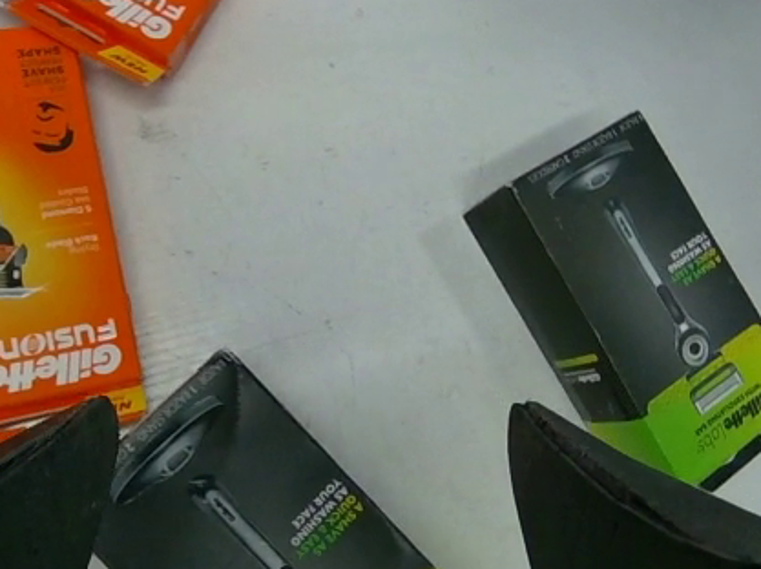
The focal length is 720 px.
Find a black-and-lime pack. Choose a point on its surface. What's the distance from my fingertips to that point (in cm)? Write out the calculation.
Where the fingertips would meet: pixel (315, 413), depth ~ 14.9 cm
Black-and-lime pack: pixel (604, 254), depth ~ 36.6 cm
Ahead = object depth - fingertip depth = 36.6 - 14.9 = 21.7 cm
Right of the fingertips ~ 14.1 cm
Down from the fingertips ~ -5.6 cm
Distance = sqrt(ahead**2 + right**2 + down**2) = sqrt(21.7**2 + 14.1**2 + (-5.6)**2) = 26.5 cm
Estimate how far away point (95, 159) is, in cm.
33.7
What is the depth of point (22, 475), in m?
0.106
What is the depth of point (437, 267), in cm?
40.1
